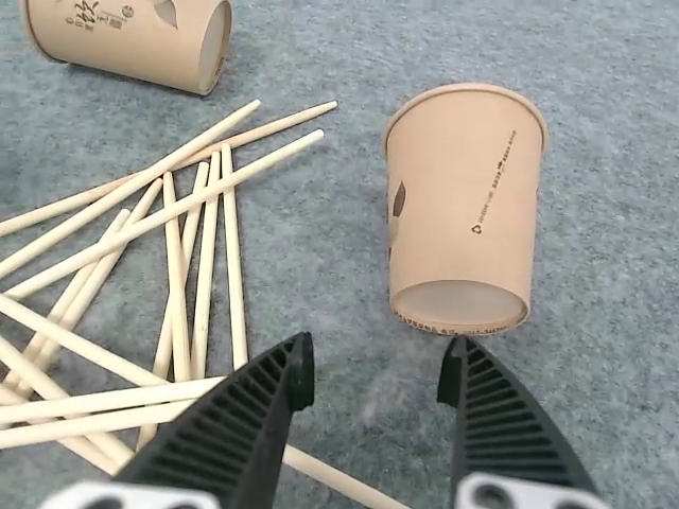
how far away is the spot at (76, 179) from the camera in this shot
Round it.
0.23 metres

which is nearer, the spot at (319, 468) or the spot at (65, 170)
the spot at (319, 468)

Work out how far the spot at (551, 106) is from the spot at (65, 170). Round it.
0.27 metres

